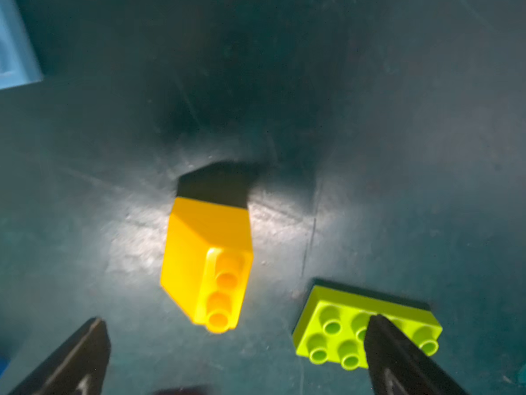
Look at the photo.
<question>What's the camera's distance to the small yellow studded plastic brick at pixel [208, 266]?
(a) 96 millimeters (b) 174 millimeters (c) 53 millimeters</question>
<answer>(a) 96 millimeters</answer>
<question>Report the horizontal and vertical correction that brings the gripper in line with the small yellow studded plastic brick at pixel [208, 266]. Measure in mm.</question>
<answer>left: 7 millimeters, up: 19 millimeters</answer>
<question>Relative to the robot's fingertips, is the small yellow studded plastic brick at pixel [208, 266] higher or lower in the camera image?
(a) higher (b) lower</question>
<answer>(a) higher</answer>
